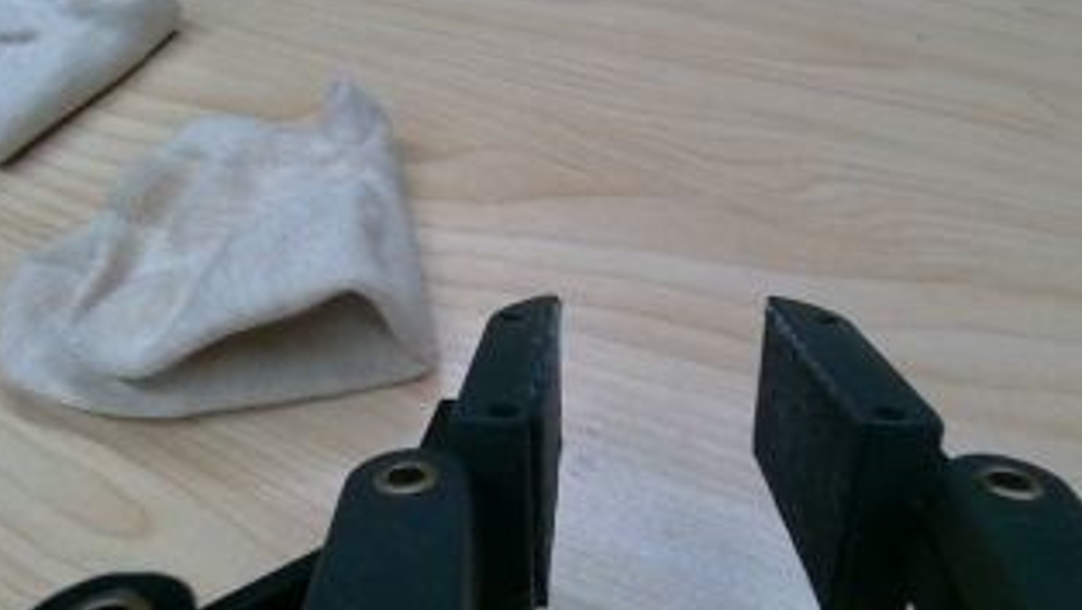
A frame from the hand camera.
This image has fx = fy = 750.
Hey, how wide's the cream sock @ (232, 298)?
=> 9.3 centimeters
